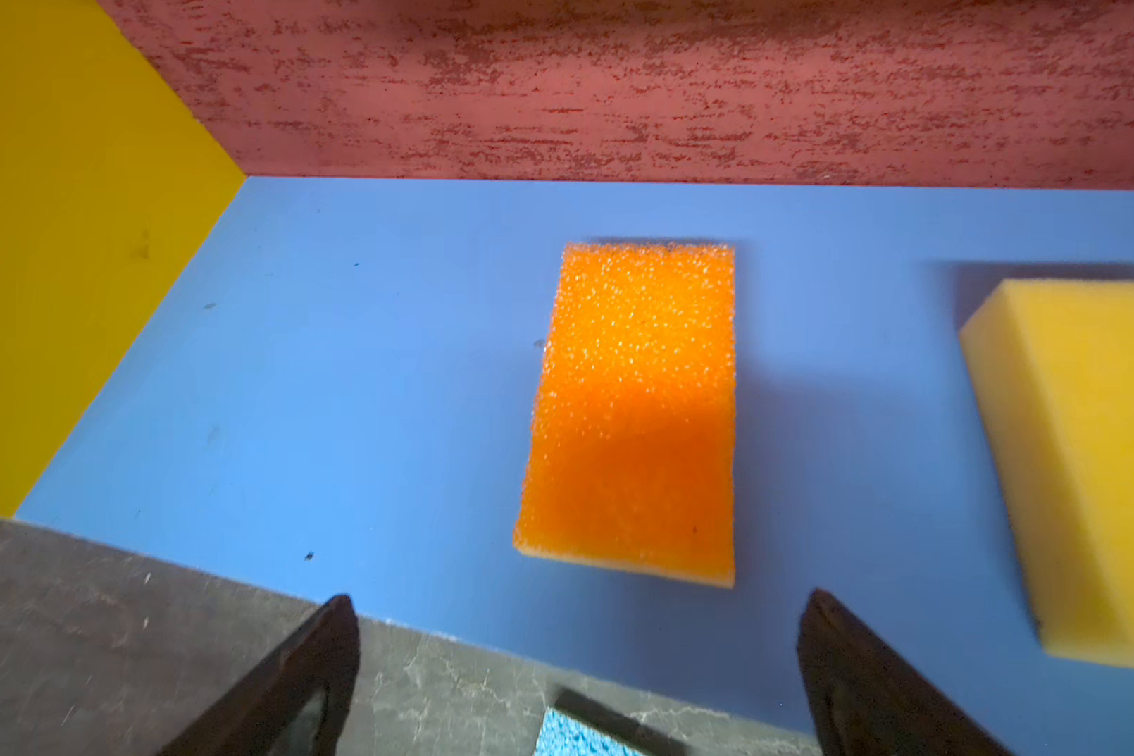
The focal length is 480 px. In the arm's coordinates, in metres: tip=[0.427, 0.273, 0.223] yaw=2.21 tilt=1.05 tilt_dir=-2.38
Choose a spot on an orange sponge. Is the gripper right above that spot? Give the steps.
Orange sponge: pixel (635, 413)
Spot straight below the gripper: (607, 647)
Error right in the picture ~ 0.015 m
Error up in the picture ~ 0.065 m
Picture right, in the arm's axes = (cos(yaw), sin(yaw)) = (cos(2.21), sin(2.21)) = (-0.597, 0.803)
Picture up, in the arm's axes = (-sin(yaw), cos(yaw)) = (-0.803, -0.597)
Move = error right * picture right + error up * picture up = 0.015 * (-0.597, 0.803) + 0.065 * (-0.803, -0.597) = (-0.061, -0.027) m
New position = tip + move = (0.427, 0.273) + (-0.061, -0.027) = (0.366, 0.246) m
Length of the move = sqrt((-0.061)**2 + (-0.027)**2) = 0.067 m
Lined up (within 0.02 m)? 0.067 >= 0.02, so no
